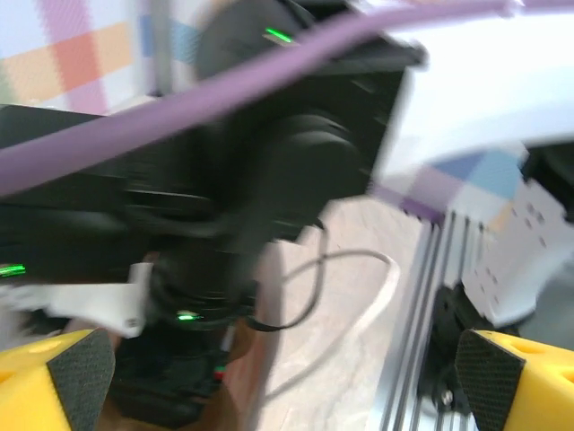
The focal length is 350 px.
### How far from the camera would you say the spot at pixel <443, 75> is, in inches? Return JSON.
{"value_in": 4.6}

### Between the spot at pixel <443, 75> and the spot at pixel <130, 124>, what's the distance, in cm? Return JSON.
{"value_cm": 10.0}

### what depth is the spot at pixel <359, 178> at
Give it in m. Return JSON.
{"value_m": 0.117}

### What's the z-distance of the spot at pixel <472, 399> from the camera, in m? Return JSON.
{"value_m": 0.088}

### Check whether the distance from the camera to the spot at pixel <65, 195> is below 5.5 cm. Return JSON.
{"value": false}

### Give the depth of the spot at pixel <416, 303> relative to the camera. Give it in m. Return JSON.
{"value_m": 0.572}

